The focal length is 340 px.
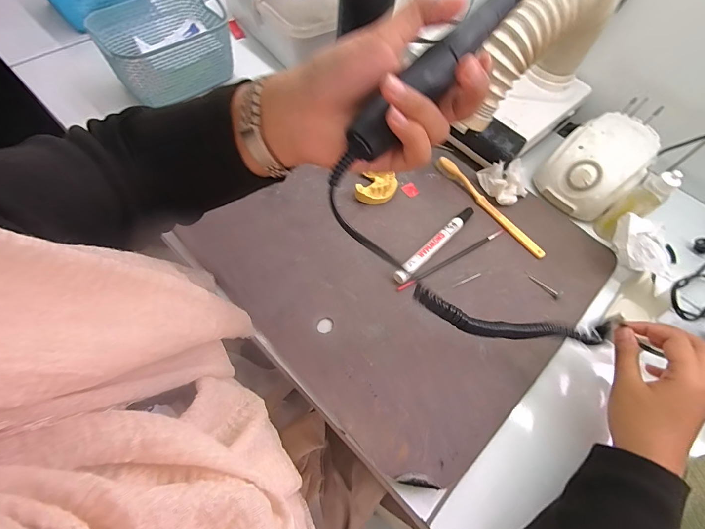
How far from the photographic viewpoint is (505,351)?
0.352m

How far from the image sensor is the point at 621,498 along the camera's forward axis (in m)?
0.246

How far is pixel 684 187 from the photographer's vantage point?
49.9cm

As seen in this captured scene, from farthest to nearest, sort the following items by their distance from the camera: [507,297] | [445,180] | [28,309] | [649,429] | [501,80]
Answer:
[445,180] > [507,297] > [501,80] > [649,429] > [28,309]

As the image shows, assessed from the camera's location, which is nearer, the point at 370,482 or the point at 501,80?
the point at 501,80

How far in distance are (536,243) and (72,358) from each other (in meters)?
0.464

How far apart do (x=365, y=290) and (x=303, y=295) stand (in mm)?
70

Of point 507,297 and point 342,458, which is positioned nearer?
point 507,297

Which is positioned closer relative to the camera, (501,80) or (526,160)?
(501,80)

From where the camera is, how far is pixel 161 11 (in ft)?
1.647

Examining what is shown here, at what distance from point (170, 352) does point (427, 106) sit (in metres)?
0.203

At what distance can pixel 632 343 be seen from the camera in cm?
30.1

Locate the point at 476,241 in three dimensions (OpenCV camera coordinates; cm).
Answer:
(15.6, -2.9, 42.3)

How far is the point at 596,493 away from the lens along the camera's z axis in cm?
25.7

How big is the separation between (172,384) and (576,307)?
0.412m

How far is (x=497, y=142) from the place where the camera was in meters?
0.442

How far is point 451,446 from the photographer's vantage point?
314 millimetres

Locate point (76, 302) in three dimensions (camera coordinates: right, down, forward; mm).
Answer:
(-132, 18, 163)

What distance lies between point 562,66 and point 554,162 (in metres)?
0.131

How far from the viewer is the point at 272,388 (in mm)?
414

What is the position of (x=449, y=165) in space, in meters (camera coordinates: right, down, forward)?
(0.133, -0.136, 0.467)

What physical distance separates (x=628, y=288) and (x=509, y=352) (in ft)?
0.607

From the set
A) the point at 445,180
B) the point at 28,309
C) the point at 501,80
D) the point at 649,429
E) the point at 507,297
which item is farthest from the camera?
the point at 445,180
